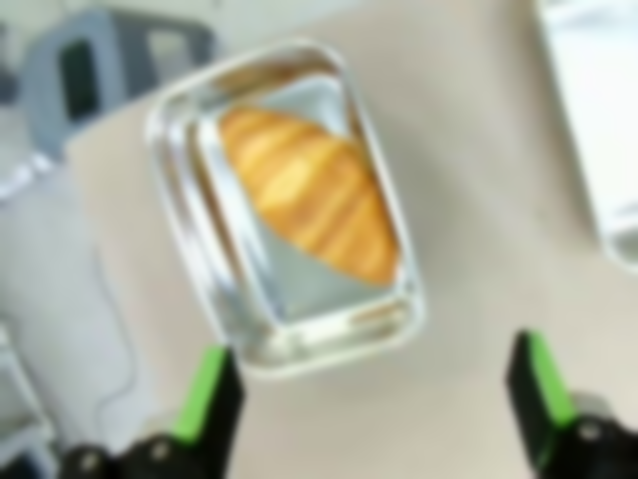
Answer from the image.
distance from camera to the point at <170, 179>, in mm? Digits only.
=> 286
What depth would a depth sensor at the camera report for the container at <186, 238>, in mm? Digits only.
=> 287
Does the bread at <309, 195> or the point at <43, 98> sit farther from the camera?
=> point at <43, 98>
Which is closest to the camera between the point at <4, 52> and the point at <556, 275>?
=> point at <556, 275>
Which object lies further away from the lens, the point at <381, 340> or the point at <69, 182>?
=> point at <69, 182>
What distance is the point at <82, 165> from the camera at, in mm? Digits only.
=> 350
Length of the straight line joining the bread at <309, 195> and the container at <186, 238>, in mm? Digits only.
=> 80
